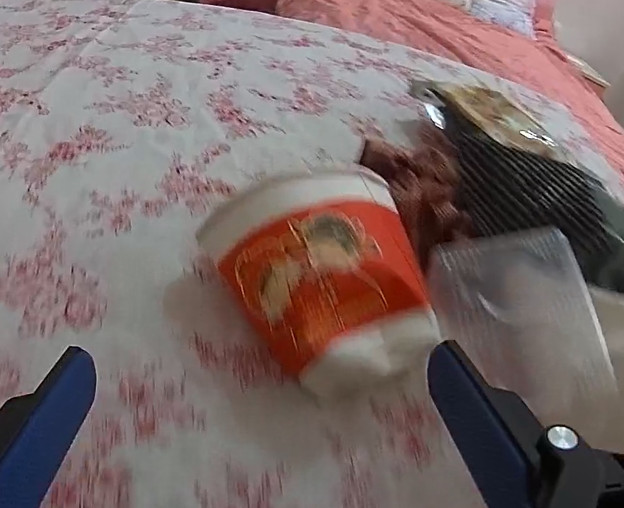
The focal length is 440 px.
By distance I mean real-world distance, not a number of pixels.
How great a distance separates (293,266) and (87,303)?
0.282ft

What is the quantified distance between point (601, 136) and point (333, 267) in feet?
5.18

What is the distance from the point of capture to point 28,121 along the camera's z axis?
0.23 meters

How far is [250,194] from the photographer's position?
0.564ft

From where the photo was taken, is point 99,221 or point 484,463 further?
point 99,221

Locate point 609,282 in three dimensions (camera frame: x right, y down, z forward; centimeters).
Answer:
(16.0, 1.7, 19.5)

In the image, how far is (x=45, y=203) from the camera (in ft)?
0.62

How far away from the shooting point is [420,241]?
20.9cm

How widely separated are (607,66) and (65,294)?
3.40 meters

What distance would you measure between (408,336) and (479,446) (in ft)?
0.24

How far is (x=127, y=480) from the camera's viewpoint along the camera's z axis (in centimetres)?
12.2

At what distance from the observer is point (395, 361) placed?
155mm

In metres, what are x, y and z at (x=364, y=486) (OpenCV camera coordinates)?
(0.021, 0.084, 0.143)

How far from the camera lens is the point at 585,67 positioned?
7.206 feet

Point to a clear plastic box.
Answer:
(522, 305)

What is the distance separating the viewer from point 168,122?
0.26m

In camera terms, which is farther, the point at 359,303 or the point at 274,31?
the point at 274,31
